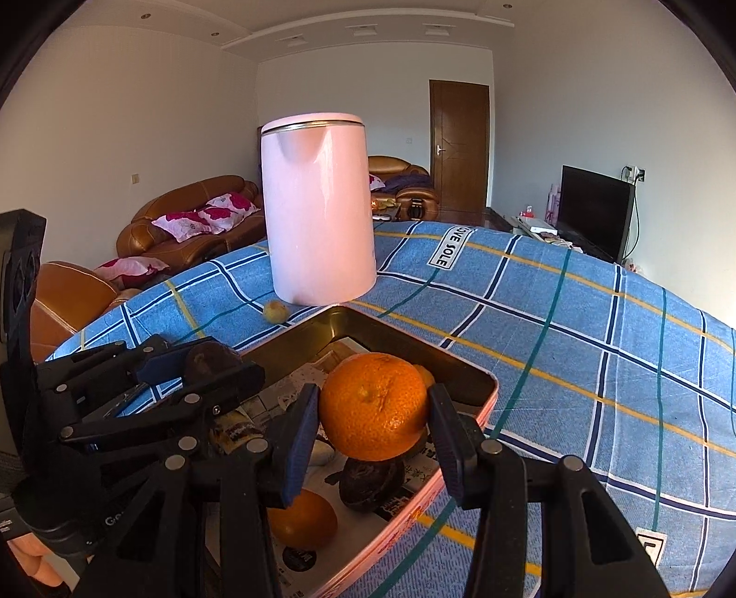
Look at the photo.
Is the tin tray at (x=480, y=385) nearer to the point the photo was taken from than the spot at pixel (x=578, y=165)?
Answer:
yes
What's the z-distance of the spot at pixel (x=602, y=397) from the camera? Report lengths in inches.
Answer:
6.9 in
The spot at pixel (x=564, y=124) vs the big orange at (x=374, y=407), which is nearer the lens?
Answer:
the big orange at (x=374, y=407)
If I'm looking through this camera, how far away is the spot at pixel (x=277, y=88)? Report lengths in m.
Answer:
3.335 m
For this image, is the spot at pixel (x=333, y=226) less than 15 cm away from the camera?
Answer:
no
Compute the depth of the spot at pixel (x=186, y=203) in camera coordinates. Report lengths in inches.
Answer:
85.9 in
